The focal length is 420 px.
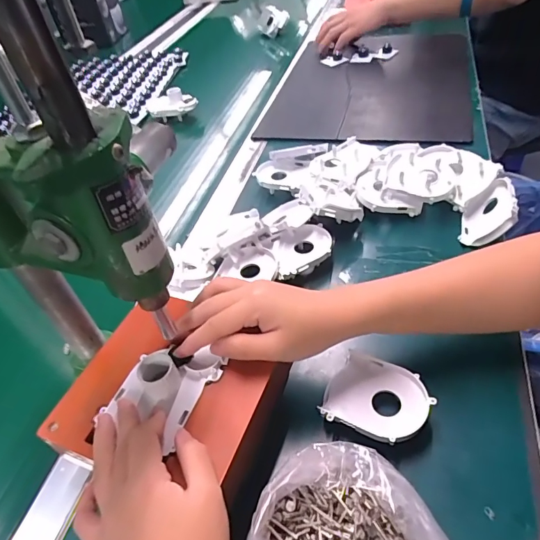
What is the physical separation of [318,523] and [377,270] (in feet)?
0.994

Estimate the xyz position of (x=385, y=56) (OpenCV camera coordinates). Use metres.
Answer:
(0.243, -0.448, 0.888)

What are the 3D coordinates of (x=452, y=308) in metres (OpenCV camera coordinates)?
(0.149, 0.032, 0.346)

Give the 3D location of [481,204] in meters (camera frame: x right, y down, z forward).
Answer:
(0.252, -0.078, 0.505)

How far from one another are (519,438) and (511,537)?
0.072 metres

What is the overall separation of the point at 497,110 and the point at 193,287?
2.999ft

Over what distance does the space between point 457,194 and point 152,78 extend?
734mm

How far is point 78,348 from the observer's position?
0.380 m

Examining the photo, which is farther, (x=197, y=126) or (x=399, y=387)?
(x=197, y=126)

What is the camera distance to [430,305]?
0.344 meters

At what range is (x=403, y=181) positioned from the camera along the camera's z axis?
0.522 meters

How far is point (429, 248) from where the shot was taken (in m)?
0.497

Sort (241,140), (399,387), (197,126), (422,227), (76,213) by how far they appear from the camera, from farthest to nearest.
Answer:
(197,126) > (241,140) > (422,227) > (399,387) > (76,213)

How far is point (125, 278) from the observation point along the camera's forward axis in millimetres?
252

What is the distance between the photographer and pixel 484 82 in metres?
1.030

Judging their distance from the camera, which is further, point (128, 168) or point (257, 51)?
point (257, 51)

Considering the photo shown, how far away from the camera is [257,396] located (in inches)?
12.63

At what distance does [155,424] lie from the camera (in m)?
0.287

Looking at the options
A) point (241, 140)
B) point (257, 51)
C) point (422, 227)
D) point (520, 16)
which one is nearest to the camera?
point (422, 227)

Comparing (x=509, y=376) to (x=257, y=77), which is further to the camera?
(x=257, y=77)

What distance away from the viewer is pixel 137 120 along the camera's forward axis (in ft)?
2.763

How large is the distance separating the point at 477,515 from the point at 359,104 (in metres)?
0.647

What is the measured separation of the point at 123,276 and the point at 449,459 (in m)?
0.282
